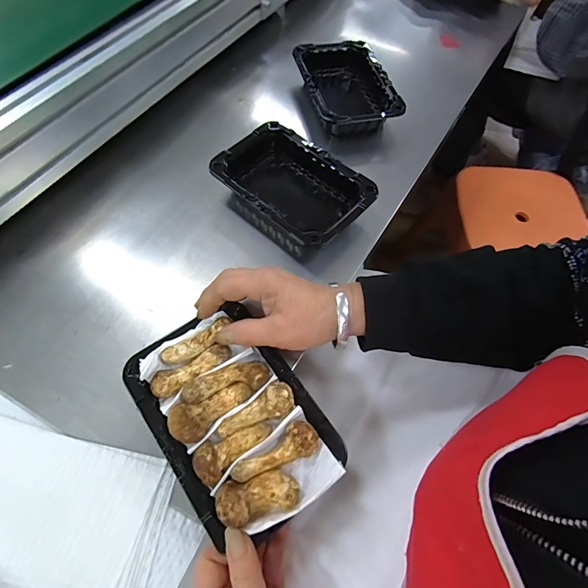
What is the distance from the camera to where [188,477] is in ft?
0.956

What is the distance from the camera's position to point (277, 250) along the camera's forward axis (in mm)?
437

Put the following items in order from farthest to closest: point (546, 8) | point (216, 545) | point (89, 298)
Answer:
point (546, 8) > point (89, 298) > point (216, 545)

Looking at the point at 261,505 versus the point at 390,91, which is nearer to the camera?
the point at 261,505

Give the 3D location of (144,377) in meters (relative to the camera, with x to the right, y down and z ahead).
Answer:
(-0.130, 0.072, 0.313)

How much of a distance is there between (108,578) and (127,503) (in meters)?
0.051

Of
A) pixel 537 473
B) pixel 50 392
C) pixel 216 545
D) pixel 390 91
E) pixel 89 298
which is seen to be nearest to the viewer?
pixel 537 473

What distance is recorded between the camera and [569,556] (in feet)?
0.501

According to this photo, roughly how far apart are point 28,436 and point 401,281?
0.365 m

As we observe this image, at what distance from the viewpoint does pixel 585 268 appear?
0.275 meters

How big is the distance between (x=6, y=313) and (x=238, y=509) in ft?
1.105

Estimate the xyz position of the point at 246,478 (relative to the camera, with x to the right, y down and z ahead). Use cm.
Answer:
(-3.8, 14.7, 28.6)

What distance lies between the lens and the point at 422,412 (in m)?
0.365

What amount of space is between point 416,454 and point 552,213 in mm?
692

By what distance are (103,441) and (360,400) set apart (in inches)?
10.18

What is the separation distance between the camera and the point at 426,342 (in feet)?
1.088

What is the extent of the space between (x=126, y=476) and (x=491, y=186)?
0.831 metres

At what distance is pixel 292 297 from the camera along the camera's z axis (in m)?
0.303

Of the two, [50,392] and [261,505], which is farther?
[50,392]

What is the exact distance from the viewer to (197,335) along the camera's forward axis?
332mm

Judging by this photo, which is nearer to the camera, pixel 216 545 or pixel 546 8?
pixel 216 545

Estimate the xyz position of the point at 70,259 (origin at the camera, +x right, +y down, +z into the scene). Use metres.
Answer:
(-0.272, -0.042, 0.438)

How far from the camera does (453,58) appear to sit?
686 millimetres
